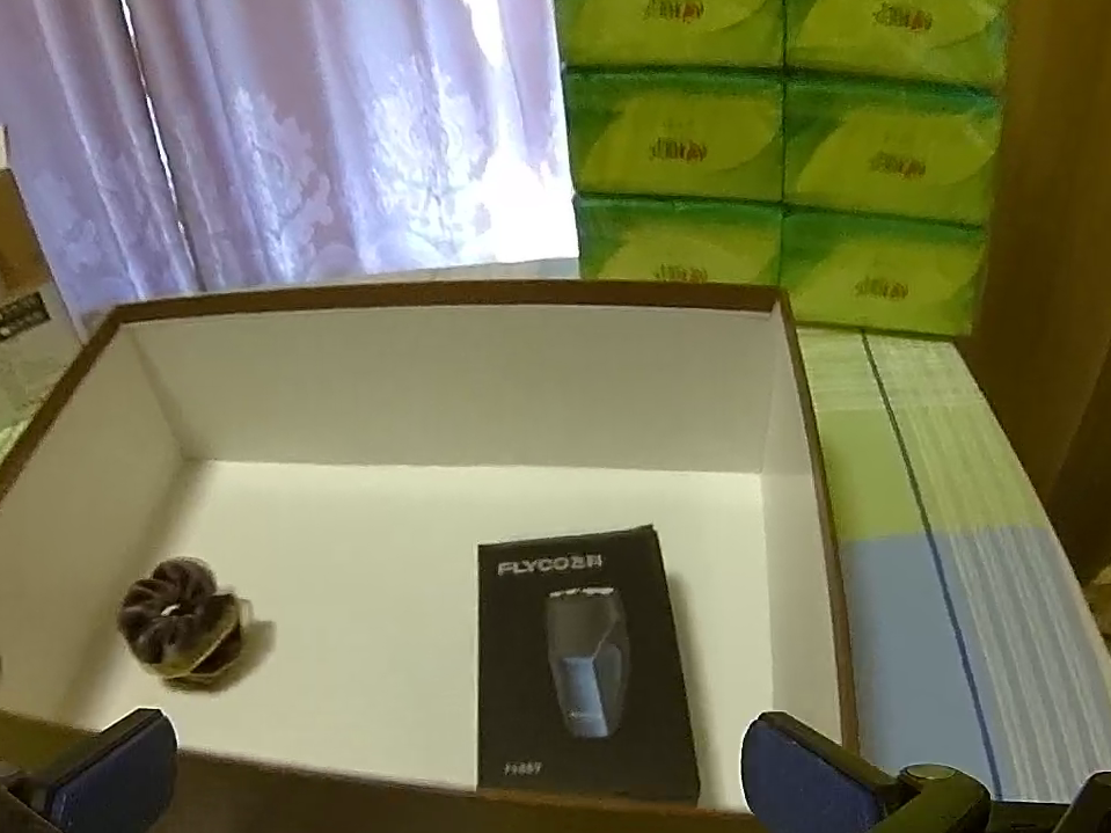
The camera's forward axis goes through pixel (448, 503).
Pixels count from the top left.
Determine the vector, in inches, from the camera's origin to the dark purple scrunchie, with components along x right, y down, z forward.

-5.0, 2.0, 15.0

